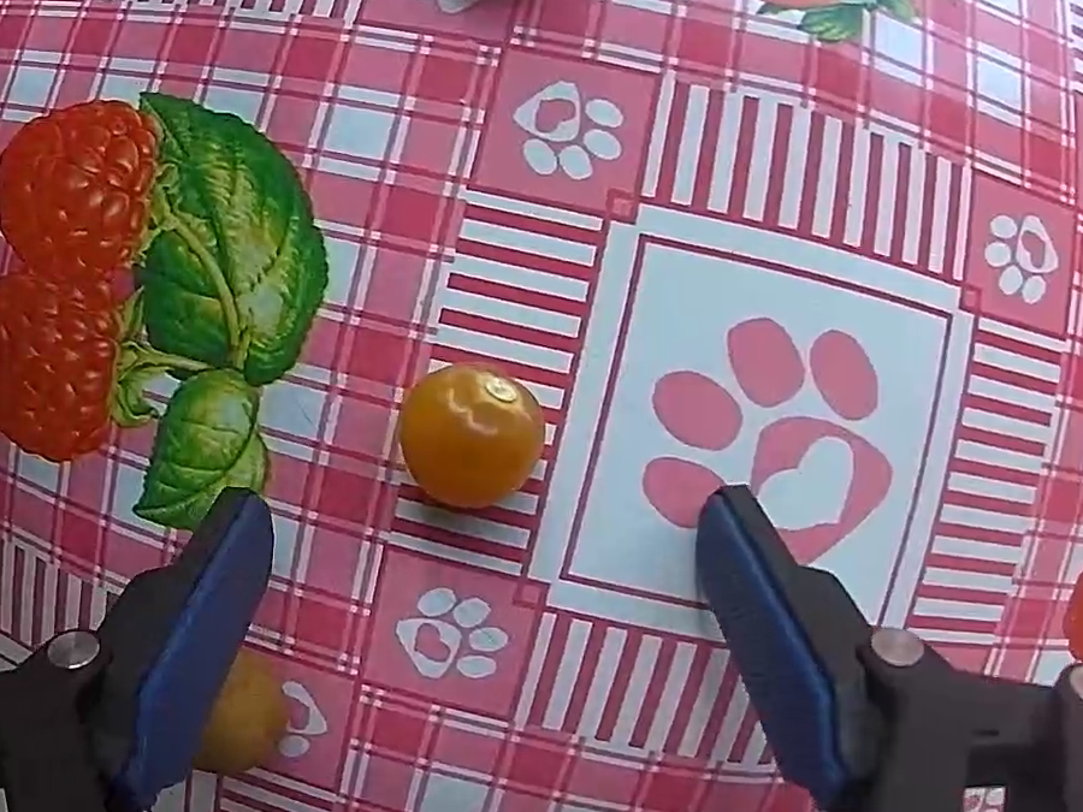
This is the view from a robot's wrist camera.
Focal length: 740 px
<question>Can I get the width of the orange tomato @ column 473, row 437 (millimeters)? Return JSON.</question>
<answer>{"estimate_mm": 23}</answer>
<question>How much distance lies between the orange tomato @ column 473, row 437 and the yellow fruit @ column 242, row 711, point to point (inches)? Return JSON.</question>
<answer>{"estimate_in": 2.6}</answer>
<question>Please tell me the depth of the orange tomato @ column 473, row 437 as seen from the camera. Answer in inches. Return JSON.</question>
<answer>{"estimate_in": 4.4}</answer>
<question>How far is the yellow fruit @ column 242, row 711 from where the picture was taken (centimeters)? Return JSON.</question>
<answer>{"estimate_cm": 11.1}</answer>
